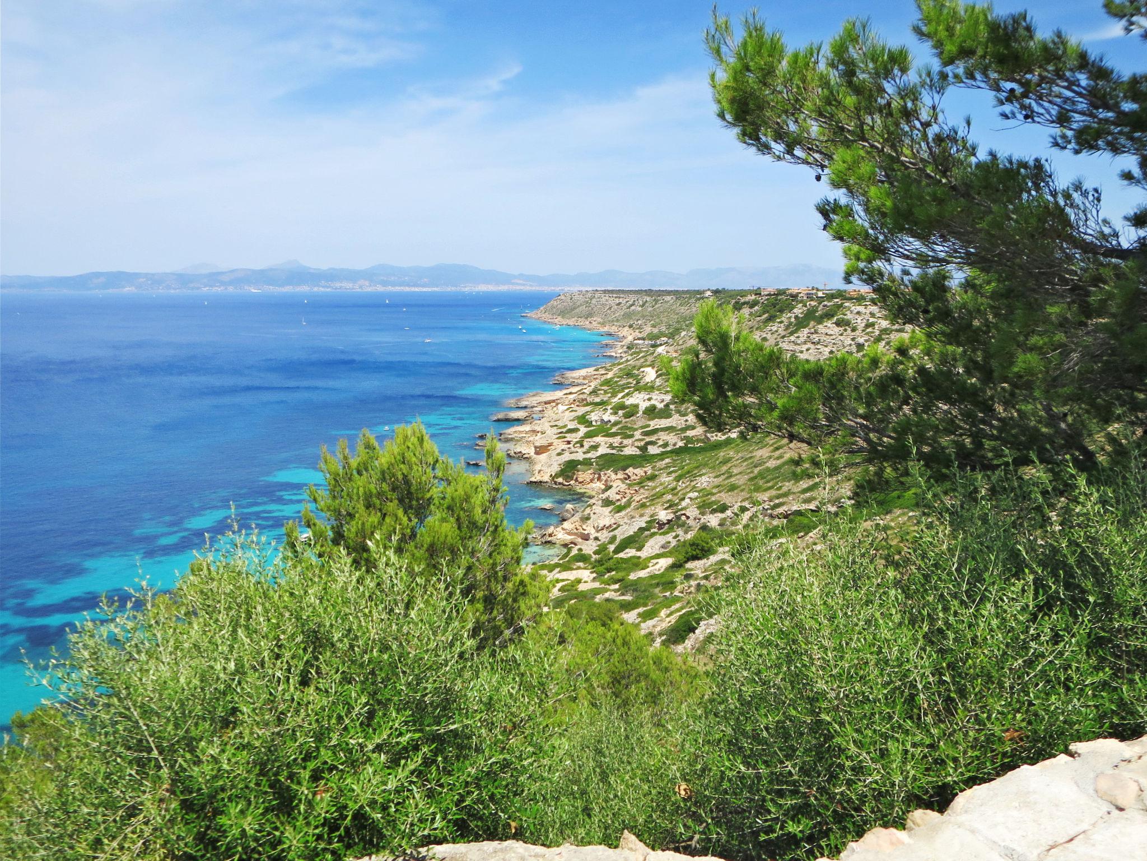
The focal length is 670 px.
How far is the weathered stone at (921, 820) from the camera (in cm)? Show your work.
Opposite edges: (905, 828), (941, 814)
Physical size ≈ 30.8 cm
Size in the image = √((941 − 905)² + (828 − 814)²) = 39 px
Depth = focal length × physical size ÷ size in the image = 670 × 30.8 ÷ 39 = 529.1 cm
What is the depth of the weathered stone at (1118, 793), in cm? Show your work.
Opposite edges: (1097, 776), (1137, 800)
Physical size ≈ 33.8 cm
Size in the image = √((1137 − 1097)² + (800 − 776)²) = 47 px
Depth = focal length × physical size ÷ size in the image = 670 × 33.8 ÷ 47 = 481.8 cm
